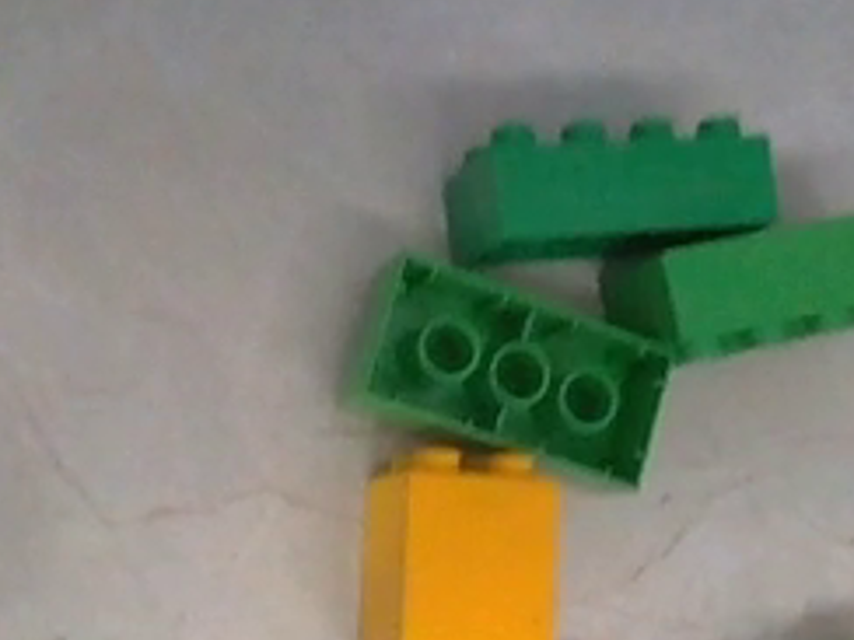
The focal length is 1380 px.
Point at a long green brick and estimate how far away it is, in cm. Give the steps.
Position in the image: (463, 358)
Endpoints: (491, 443), (534, 299)
Size in pixels = sqrt((534 - 491)^2 + (443 - 299)^2) = 150 px
Actual size ≈ 3.2 cm
Depth = focal length * actual size / size in pixels = 1380 * 3.2 / 150 = 29.4 cm
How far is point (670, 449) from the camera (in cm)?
31.6
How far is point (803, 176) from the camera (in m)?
0.329
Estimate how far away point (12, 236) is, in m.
0.283
